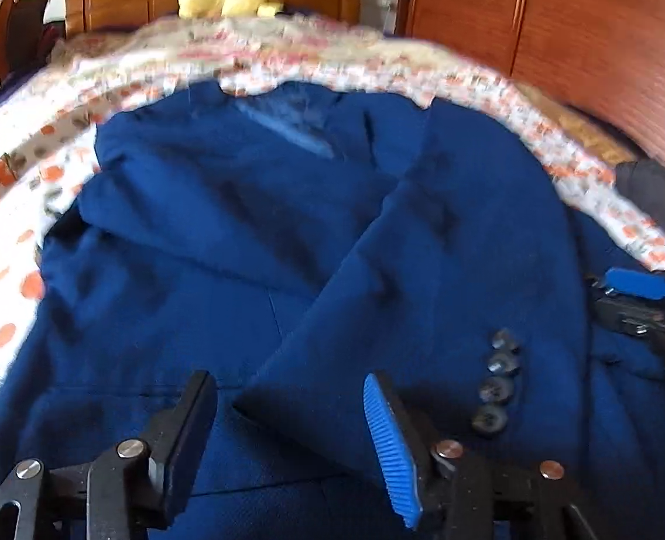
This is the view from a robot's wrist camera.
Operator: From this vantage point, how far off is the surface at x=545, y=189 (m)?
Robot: It's roughly 0.264 m from the lens.
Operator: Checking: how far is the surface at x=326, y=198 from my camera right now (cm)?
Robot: Maybe 25.3 cm.
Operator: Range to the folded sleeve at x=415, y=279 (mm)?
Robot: It's roughly 167 mm from the lens.
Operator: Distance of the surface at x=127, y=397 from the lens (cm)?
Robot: Estimated at 11.7 cm.
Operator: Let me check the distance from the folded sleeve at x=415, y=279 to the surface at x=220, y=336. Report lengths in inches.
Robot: Around 3.6 in, point to point.
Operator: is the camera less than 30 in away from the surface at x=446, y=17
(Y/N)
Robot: N
